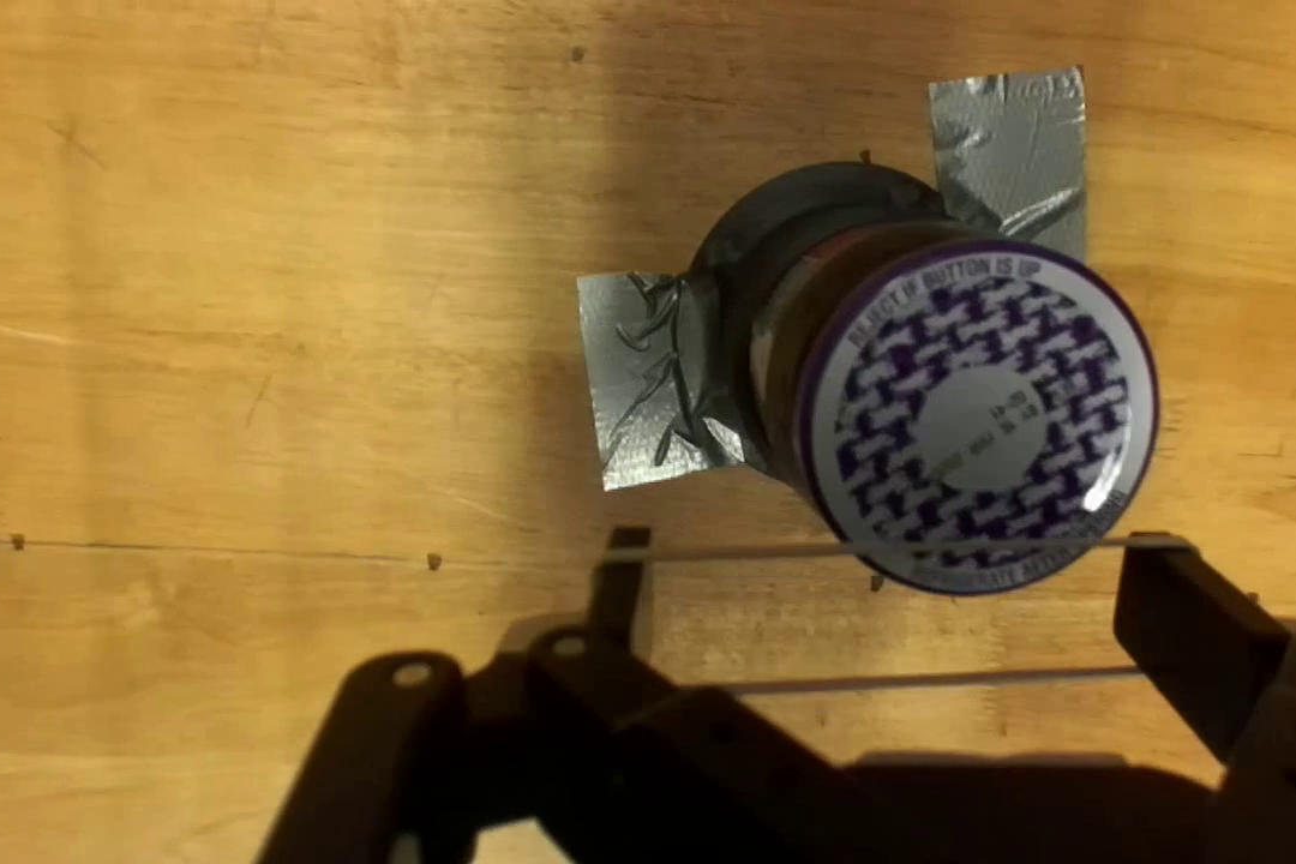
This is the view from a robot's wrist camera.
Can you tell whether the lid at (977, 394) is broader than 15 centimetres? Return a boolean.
False
